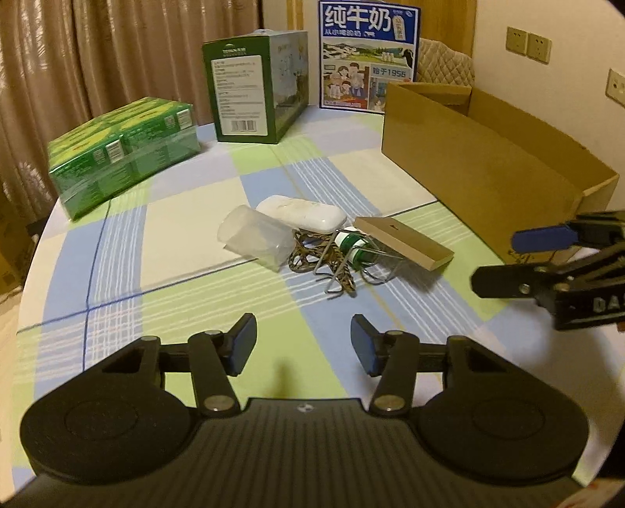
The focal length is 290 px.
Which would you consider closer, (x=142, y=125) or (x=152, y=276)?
(x=152, y=276)

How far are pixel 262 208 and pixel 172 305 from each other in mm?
152

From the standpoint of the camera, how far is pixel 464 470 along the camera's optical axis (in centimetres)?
3.6

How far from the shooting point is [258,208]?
34.5cm

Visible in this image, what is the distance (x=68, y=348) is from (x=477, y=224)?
18.96 inches

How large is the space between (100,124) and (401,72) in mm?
640

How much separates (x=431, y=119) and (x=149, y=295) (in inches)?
15.57

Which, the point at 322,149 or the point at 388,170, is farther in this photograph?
the point at 322,149

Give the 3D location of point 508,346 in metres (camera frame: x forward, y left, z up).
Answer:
(0.209, -0.187, -0.089)

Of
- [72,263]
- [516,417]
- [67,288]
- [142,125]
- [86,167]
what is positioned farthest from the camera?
[142,125]

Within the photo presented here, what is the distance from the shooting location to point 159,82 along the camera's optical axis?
108.1cm

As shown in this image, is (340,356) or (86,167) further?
(86,167)

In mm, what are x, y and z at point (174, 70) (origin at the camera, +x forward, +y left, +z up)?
(1059, 597, 814)

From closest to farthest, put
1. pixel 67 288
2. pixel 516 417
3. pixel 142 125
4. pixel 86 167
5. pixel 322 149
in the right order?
pixel 516 417
pixel 67 288
pixel 86 167
pixel 142 125
pixel 322 149

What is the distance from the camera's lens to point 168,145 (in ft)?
1.411

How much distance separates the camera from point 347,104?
63.3cm

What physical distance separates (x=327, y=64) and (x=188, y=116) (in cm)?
34.9

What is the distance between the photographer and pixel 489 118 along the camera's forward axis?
429 millimetres

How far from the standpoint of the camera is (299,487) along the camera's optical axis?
0.037 meters

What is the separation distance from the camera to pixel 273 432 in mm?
52

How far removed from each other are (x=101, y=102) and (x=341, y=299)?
1.350 metres

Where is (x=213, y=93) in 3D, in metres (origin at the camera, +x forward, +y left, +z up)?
(0.453, 0.165, 0.278)

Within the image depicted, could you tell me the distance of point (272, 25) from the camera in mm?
992
